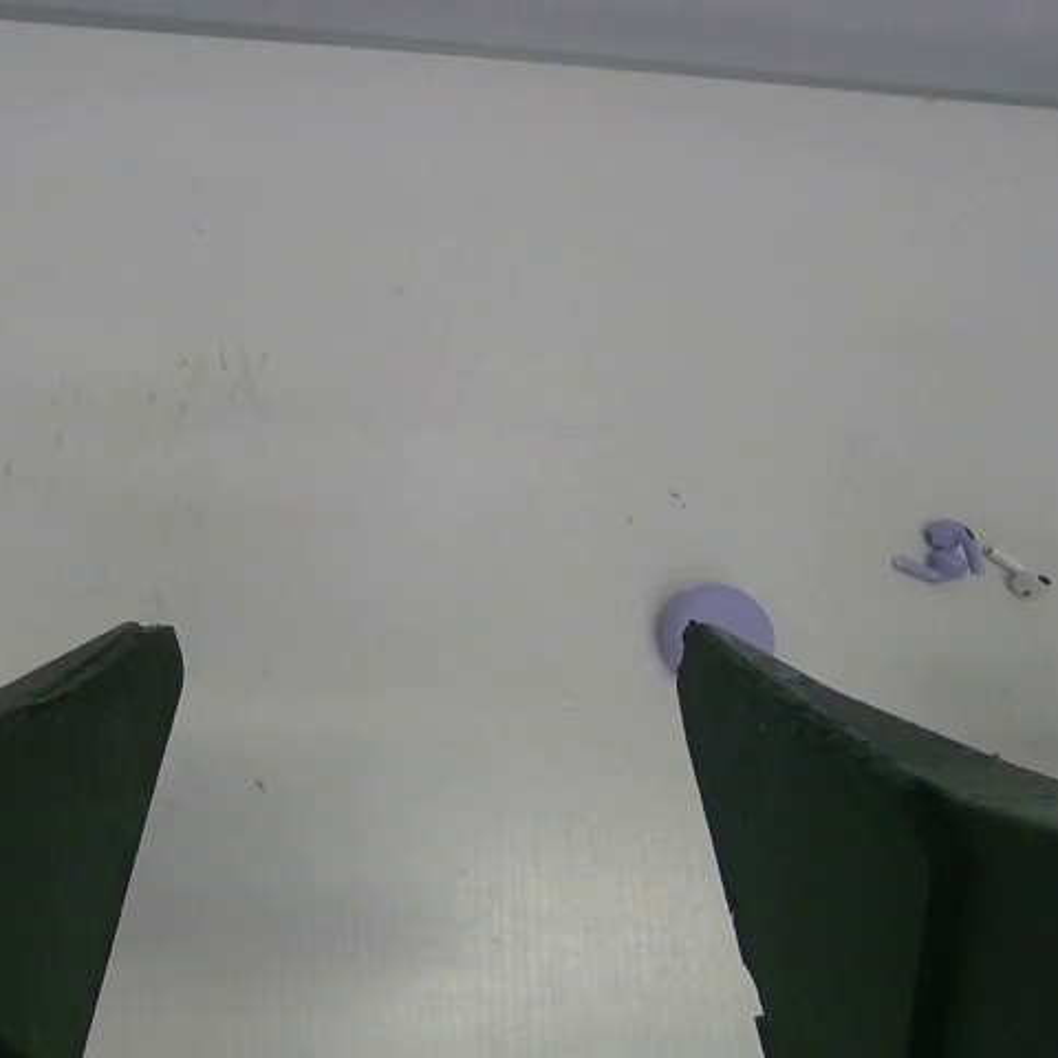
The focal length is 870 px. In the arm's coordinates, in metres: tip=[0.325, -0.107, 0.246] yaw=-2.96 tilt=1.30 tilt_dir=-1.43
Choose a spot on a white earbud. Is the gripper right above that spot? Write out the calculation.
White earbud: at (1021, 578)
Spot straight below the gripper: (354, 804)
Error right in the image: about 0.321 m
Error up in the image: about 0.110 m
Image right, in the arm's axes = (cos(yaw), sin(yaw)) = (cos(-2.96), sin(-2.96)) = (-0.984, -0.181)
Image up, in the arm's axes = (-sin(yaw), cos(yaw)) = (0.181, -0.984)
Move = error right * image right + error up * image up = 0.321 * (-0.984, -0.181) + 0.110 * (0.181, -0.984) = (-0.296, -0.166) m
Target = tip + move = (0.325, -0.107) + (-0.296, -0.166) = (0.029, -0.273) m
Length of the move = sqrt((-0.296)^2 + (-0.166)^2) = 0.339 m
Lined up (within 0.02 m)? 0.339 >= 0.02, so no
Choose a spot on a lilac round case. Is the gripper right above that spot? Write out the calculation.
Lilac round case: at (721, 600)
Spot straight below the gripper: (354, 804)
Error right in the image: about 0.159 m
Error up in the image: about 0.088 m
Image right, in the arm's axes = (cos(yaw), sin(yaw)) = (cos(-2.96), sin(-2.96)) = (-0.984, -0.181)
Image up, in the arm's axes = (-sin(yaw), cos(yaw)) = (0.181, -0.984)
Move = error right * image right + error up * image up = 0.159 * (-0.984, -0.181) + 0.088 * (0.181, -0.984) = (-0.141, -0.115) m
Target = tip + move = (0.325, -0.107) + (-0.141, -0.115) = (0.184, -0.222) m
Length of the move = sqrt((-0.141)^2 + (-0.115)^2) = 0.182 m
Lined up (within 0.02 m)? 0.182 >= 0.02, so no
